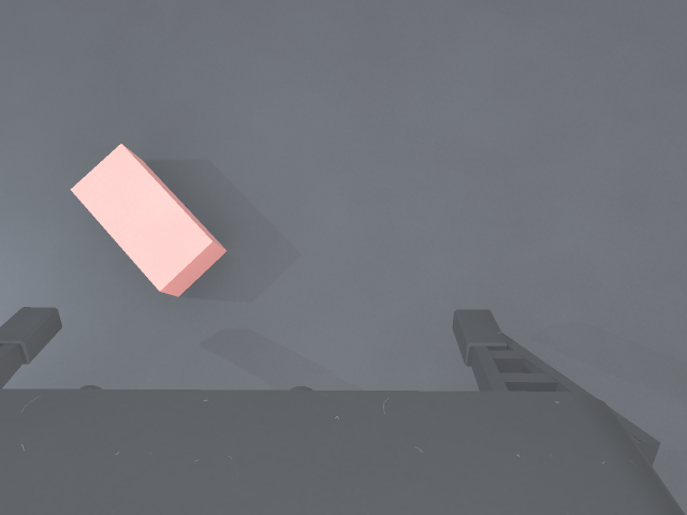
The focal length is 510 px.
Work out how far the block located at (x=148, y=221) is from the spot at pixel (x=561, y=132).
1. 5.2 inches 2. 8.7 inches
1
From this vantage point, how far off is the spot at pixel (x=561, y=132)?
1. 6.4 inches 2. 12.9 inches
1
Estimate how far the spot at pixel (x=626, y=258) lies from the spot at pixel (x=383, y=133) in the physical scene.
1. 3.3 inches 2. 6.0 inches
1
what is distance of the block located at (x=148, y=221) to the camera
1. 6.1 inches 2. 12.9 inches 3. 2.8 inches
1
